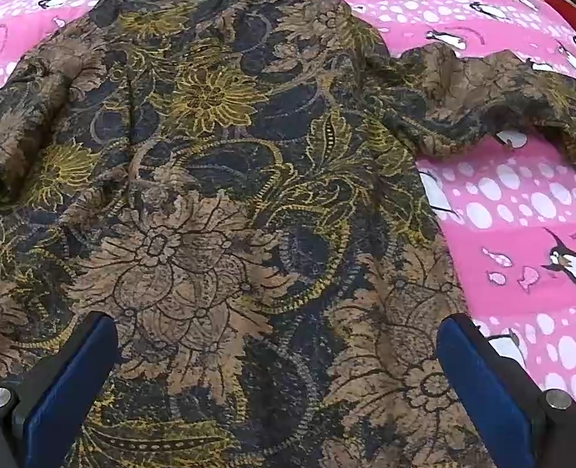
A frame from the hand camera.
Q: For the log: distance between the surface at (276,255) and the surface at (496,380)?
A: roughly 16.7 cm
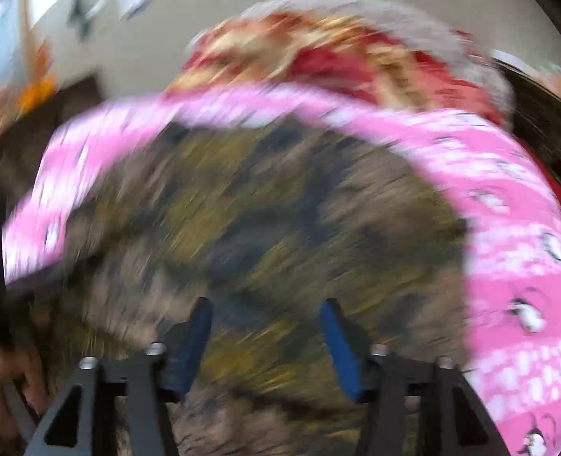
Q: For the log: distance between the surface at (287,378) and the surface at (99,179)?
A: roughly 27.8 cm
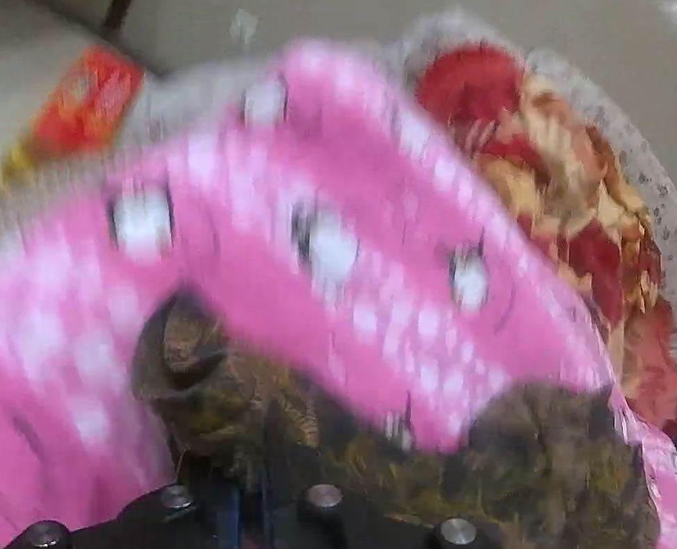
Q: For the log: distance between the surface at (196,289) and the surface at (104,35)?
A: roughly 156.8 cm
